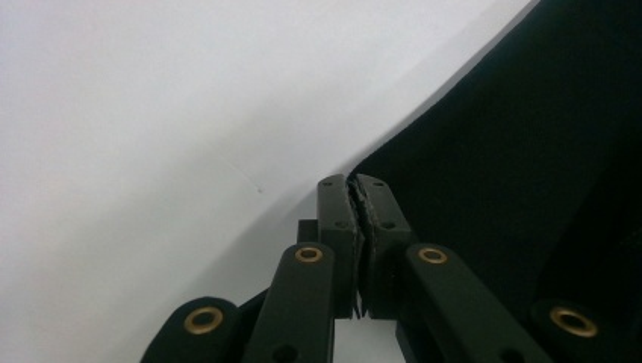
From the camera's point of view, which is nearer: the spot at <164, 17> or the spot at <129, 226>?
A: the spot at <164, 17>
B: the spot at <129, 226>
B
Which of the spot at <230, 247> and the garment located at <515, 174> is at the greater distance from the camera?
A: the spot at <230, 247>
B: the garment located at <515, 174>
B
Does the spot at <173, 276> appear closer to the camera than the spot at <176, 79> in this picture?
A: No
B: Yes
B
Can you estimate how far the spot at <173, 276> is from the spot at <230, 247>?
2.3 centimeters
